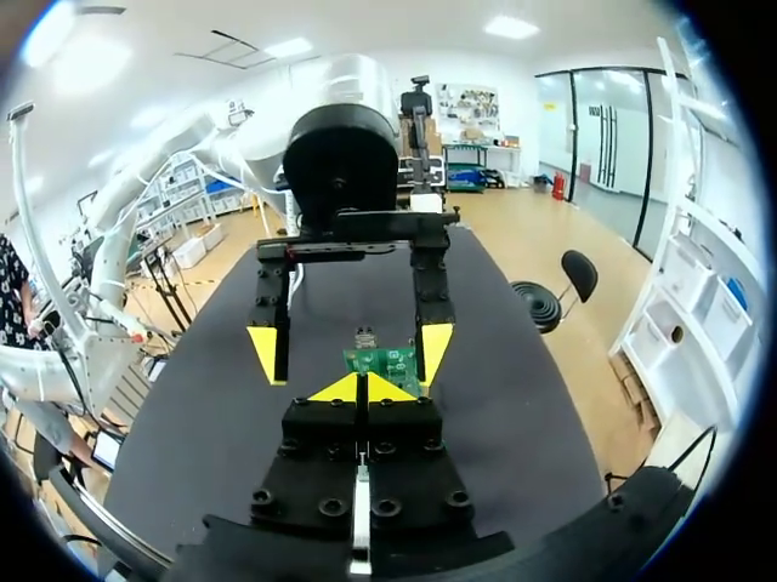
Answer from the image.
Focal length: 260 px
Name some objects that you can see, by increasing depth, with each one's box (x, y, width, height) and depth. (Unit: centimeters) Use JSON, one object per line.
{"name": "green circuit board", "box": [344, 348, 78, 50], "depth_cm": 19.9}
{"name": "workbench", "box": [104, 227, 499, 330], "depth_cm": 25.4}
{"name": "black office chair", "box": [511, 250, 88, 83], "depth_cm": 93.0}
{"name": "white box", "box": [409, 193, 34, 20], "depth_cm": 224.8}
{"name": "white storage bin", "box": [174, 238, 32, 31], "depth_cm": 254.5}
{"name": "white box", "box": [202, 223, 21, 28], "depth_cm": 293.4}
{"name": "red fire extinguisher", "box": [552, 172, 14, 28], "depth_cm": 303.3}
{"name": "white box", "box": [500, 171, 22, 17], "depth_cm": 350.8}

